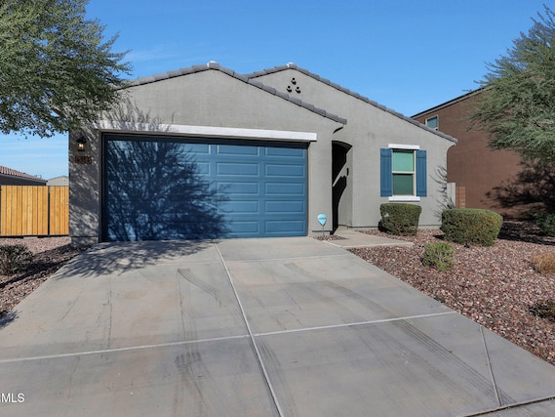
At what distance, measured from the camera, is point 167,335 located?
3.71m

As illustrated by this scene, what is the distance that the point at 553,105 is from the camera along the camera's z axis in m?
8.65

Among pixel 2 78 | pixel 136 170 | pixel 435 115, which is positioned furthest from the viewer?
pixel 435 115

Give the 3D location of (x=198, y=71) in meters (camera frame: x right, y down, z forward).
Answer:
(-2.10, -3.62, 8.72)

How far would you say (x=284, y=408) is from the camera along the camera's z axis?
263cm

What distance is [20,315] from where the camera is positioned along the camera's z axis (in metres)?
4.07

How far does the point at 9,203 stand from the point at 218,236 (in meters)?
7.90

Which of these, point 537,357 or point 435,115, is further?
point 435,115

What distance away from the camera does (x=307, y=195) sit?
32.0ft

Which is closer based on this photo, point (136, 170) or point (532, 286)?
point (532, 286)

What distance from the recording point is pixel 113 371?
3003 mm

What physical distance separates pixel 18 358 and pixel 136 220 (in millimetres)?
5636

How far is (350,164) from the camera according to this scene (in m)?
11.8

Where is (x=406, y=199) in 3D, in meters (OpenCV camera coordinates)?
(4.64, -0.32, 12.16)

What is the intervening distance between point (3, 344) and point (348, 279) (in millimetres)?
4771

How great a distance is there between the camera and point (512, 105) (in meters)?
9.33

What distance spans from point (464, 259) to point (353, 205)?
15.5ft

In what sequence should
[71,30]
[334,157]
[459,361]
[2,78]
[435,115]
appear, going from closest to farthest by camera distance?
1. [459,361]
2. [2,78]
3. [71,30]
4. [334,157]
5. [435,115]

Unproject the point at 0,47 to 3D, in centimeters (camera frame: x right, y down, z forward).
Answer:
(-330, -192, 384)

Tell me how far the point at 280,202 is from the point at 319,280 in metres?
4.19

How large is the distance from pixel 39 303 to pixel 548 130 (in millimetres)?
11104

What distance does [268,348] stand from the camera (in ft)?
11.5
